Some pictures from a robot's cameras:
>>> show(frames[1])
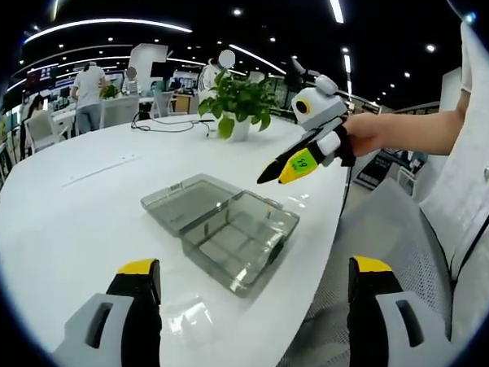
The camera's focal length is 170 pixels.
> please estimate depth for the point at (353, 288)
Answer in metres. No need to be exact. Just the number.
0.07
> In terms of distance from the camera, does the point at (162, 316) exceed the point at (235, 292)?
No
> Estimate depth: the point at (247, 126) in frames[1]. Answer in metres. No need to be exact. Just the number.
0.76
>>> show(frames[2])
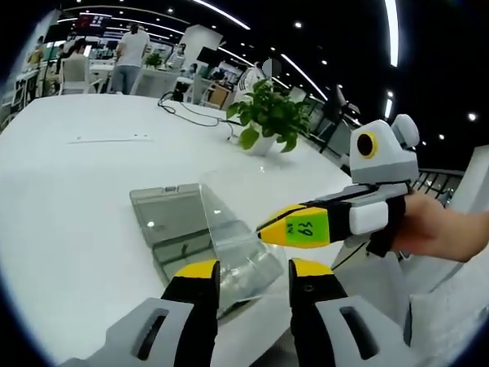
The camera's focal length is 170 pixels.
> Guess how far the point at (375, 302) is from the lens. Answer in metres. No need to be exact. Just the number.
0.16
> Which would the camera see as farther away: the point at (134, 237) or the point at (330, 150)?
point at (330, 150)
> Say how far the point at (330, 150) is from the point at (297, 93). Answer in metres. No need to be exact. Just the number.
2.17
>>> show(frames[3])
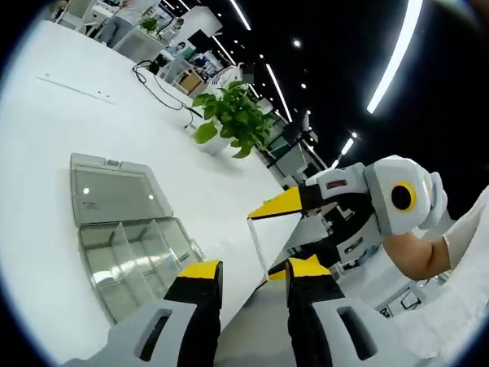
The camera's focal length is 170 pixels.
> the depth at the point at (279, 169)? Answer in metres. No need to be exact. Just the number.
5.89
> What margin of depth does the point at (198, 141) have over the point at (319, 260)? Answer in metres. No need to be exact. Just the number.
0.49
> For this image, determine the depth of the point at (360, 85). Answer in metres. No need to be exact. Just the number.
2.30
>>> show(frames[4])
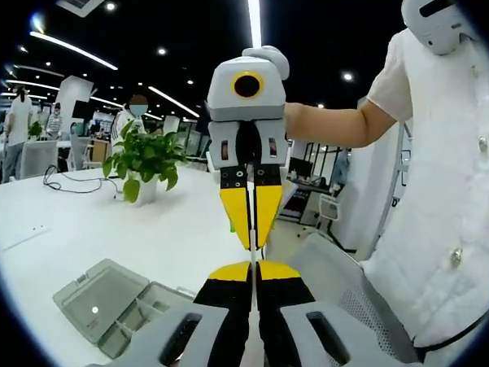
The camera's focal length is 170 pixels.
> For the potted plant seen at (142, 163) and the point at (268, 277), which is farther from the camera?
potted plant seen at (142, 163)
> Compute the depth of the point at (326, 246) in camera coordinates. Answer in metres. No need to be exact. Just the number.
0.27
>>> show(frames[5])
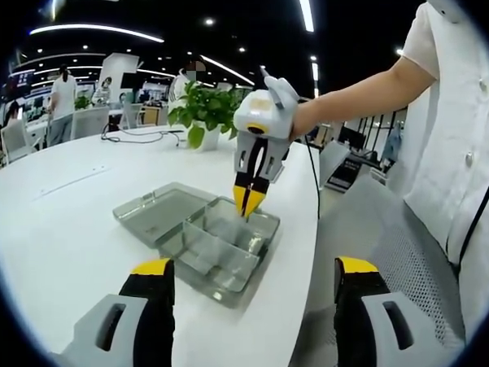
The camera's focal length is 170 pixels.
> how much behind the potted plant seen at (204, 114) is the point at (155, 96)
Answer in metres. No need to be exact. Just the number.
3.64
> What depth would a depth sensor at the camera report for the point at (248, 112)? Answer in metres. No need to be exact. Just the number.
0.19
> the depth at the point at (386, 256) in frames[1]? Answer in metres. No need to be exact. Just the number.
0.17
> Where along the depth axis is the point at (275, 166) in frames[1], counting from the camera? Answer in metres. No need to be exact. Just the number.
0.27
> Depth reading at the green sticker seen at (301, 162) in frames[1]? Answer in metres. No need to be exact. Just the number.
0.20
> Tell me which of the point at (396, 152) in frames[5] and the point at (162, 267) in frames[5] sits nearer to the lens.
point at (162, 267) in frames[5]
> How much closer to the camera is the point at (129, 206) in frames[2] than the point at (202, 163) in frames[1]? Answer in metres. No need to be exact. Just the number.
0.25
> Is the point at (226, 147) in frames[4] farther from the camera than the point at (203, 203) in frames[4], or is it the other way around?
point at (203, 203) in frames[4]
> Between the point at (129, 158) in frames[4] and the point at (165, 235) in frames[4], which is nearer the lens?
point at (165, 235) in frames[4]
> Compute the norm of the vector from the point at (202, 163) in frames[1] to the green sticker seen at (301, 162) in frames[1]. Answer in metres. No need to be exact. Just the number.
0.37
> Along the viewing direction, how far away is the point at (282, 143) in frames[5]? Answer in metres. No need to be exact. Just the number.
0.24
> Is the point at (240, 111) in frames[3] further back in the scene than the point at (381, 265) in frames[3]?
No
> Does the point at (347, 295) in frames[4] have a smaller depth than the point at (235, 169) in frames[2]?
Yes
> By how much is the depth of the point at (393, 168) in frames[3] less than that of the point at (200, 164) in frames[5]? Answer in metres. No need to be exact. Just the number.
0.47
